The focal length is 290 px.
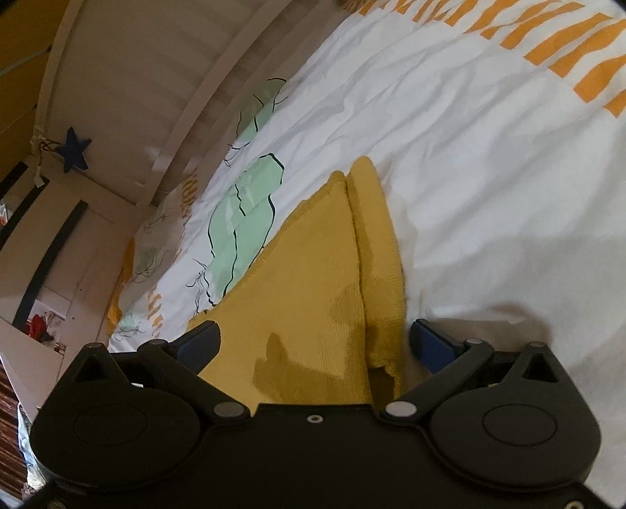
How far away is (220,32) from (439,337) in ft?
3.666

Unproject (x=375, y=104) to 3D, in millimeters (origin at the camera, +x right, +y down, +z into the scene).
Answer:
(54, -140, 238)

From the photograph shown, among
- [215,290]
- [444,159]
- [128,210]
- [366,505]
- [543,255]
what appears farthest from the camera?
[128,210]

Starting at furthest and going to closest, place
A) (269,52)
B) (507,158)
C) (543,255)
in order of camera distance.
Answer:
(269,52), (507,158), (543,255)

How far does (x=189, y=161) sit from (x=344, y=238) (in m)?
1.173

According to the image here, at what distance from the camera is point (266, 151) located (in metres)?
0.426

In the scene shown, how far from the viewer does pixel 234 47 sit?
777mm

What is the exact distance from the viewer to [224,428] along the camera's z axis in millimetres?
51

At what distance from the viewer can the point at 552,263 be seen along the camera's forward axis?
0.275ft

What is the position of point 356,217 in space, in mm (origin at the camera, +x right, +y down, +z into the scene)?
(24, -24, 174)

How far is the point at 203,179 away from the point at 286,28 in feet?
1.960

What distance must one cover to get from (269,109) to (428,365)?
69.7 centimetres

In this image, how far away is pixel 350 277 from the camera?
0.508ft

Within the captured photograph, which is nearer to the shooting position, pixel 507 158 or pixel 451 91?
pixel 507 158

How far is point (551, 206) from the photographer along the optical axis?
8.9cm

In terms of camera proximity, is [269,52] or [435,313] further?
[269,52]

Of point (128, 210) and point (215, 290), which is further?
point (128, 210)

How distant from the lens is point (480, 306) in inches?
4.14

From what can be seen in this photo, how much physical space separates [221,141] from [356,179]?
84.7 cm

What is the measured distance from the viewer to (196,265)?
53.3cm

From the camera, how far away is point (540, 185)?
96mm

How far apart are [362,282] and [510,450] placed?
11.7cm

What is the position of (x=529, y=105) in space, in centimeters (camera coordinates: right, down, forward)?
(11.4, -8.1, 10.9)
